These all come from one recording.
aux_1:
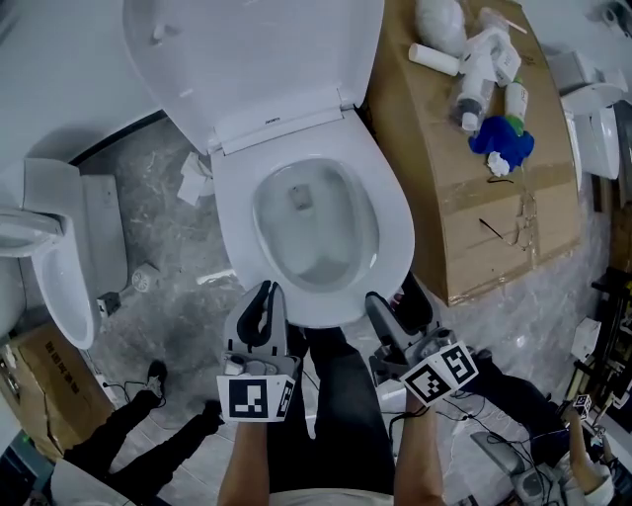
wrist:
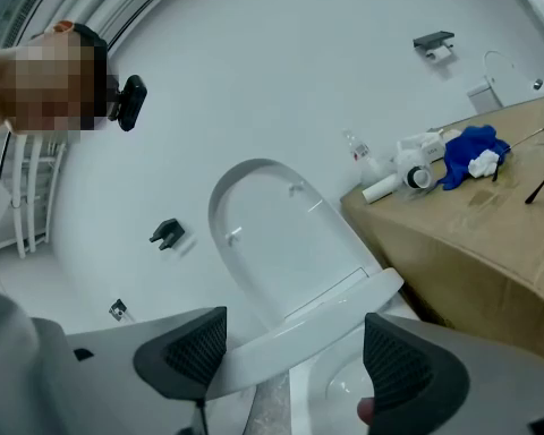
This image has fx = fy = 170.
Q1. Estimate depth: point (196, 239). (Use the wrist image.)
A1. ~34 inches

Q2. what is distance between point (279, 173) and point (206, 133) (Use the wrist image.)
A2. ~19 inches

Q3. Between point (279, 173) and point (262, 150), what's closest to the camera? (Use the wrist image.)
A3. point (279, 173)

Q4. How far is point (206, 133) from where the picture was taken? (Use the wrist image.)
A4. ~30 inches

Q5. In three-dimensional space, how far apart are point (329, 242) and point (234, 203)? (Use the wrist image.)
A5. ~13 inches

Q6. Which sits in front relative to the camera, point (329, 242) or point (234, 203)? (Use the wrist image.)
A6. point (329, 242)

